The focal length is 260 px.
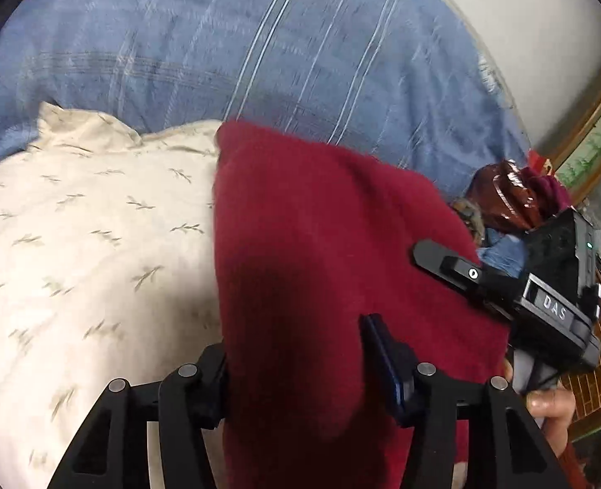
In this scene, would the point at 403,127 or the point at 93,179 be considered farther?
the point at 403,127

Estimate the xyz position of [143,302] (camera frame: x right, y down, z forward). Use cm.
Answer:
(-10.1, 3.6, 14.0)

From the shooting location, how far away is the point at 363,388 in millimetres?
83

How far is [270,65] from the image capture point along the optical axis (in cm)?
24.0

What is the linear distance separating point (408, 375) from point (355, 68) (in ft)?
1.14

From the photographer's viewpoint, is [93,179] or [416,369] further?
[93,179]

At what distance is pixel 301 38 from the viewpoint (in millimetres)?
232

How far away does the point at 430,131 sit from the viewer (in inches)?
14.85

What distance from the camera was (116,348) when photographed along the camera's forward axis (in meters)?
0.11

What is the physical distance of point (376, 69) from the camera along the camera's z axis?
0.29 m

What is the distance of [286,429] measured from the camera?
75 millimetres

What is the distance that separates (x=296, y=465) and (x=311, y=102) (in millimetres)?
336

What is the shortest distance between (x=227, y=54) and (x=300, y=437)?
1.028 feet

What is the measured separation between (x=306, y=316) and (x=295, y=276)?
18 millimetres

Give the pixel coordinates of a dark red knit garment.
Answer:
(326, 240)

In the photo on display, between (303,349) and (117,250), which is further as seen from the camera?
(117,250)

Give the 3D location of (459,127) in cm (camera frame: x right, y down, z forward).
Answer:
(31.2, -23.6, 40.4)

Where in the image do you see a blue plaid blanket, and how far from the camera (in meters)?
[222, 52], 0.208 meters

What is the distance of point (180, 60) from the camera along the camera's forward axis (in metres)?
0.19

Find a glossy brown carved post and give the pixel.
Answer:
(505, 194)
